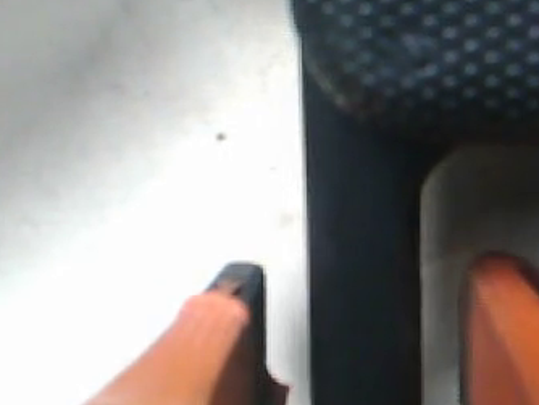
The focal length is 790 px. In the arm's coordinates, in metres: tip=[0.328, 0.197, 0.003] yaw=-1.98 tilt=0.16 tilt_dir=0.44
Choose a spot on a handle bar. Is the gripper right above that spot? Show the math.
Handle bar: at (360, 397)
Where the gripper would land: (366, 319)
Error right in the image ≈ 0.001 m
Error up in the image ≈ -0.006 m
Image right, in the arm's axes = (cos(yaw), sin(yaw)) = (cos(-1.98), sin(-1.98)) = (-0.398, -0.917)
Image up, in the arm's axes = (-sin(yaw), cos(yaw)) = (0.917, -0.398)
Move = error right · image right + error up · image up = 0.001 · (-0.398, -0.917) + (-0.006) · (0.917, -0.398) = (-0.006, 0.001) m
New position = tip + move = (0.328, 0.197) + (-0.006, 0.001) = (0.322, 0.198) m
Length of the move = √((-0.006)² + 0.001²) = 0.006 m
Lined up (within 0.02 m)? 0.006 < 0.02, so yes
